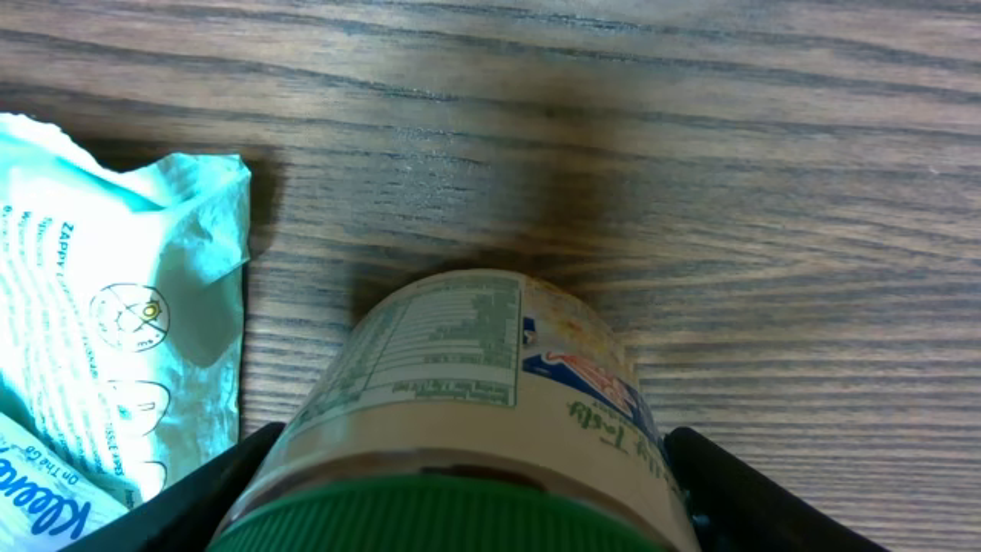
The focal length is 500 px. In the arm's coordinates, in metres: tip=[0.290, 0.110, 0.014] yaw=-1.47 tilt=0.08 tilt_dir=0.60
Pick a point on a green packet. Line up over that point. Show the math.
Green packet: pixel (124, 247)
Where the gripper would land: (490, 386)
Gap right in the image ≈ -0.057 m
Gap up in the image ≈ 0.043 m
Image right, in the arm's axes = (cos(yaw), sin(yaw)) = (cos(-1.47), sin(-1.47)) = (0.101, -0.995)
Image up, in the arm's axes = (-sin(yaw), cos(yaw)) = (0.995, 0.101)
Move = gap right · image right + gap up · image up = -0.057 · (0.101, -0.995) + 0.043 · (0.995, 0.101) = (0.037, 0.061) m
New position = tip + move = (0.290, 0.110) + (0.037, 0.061) = (0.327, 0.171) m
Distance to move = √(0.037² + 0.061²) = 0.071 m
Lined up before the move (within 0.02 m)? 0.071 ≥ 0.02, so no
